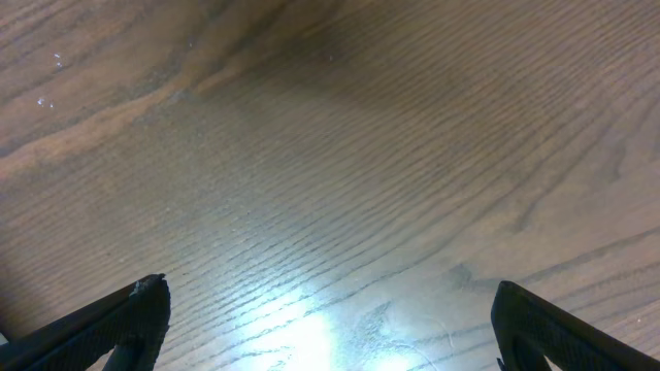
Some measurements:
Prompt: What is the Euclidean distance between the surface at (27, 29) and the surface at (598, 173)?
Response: 377 mm

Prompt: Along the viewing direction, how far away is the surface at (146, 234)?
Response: 215 mm

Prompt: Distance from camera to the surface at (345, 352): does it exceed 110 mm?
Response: Yes

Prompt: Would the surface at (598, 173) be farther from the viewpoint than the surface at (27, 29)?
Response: Yes

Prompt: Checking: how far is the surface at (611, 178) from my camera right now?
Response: 230 mm

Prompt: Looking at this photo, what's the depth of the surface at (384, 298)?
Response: 230 mm

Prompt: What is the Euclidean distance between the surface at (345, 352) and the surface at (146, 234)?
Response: 157 mm

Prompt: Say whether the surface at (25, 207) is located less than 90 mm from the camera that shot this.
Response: No

